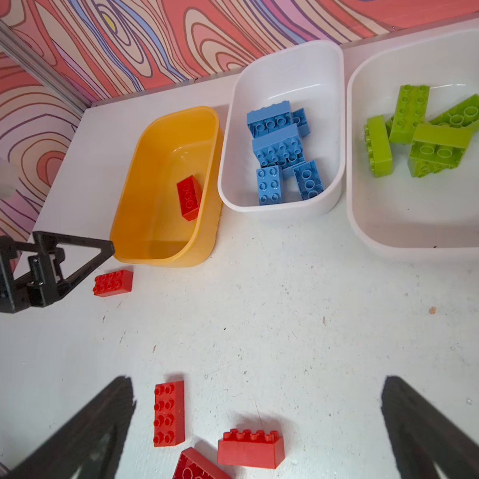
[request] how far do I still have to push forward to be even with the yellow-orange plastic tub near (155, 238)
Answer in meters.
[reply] Roughly 0.351 meters.
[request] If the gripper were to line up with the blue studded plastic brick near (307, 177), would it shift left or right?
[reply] Confirmed: right.
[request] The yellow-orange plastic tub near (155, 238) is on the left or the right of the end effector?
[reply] For the yellow-orange plastic tub near (155, 238), it's left.
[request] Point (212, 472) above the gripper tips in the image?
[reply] No.
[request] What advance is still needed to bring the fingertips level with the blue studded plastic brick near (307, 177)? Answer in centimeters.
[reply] Approximately 30.1 centimeters.
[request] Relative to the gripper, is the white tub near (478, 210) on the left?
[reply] No.
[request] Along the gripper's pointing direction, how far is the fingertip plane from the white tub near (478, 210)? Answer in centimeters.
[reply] 20.4 centimeters along the approach axis.
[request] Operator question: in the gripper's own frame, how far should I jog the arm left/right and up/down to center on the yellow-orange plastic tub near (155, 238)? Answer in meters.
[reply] Move the gripper 0.163 meters left and 0.121 meters down.
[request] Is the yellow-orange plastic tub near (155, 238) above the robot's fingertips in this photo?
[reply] Yes.
